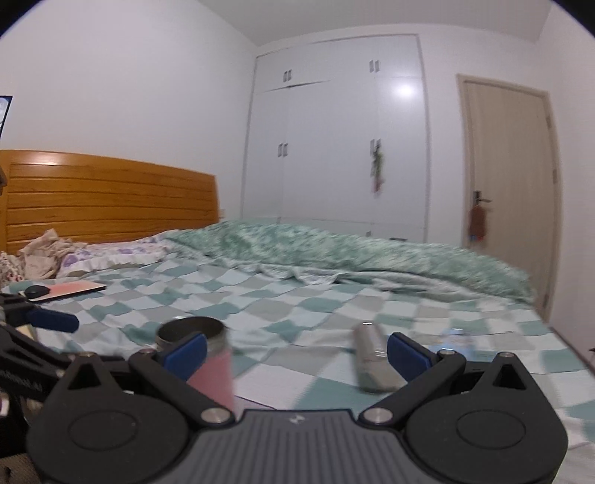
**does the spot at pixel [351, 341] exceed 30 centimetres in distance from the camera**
yes

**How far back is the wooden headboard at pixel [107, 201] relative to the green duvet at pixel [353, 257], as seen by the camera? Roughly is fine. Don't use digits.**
twenty-three centimetres

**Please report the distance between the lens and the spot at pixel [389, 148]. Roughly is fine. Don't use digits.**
one hundred ninety-five centimetres

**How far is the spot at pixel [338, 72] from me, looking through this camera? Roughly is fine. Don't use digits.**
two hundred one centimetres

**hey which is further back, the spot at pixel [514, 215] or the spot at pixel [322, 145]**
the spot at pixel [322, 145]

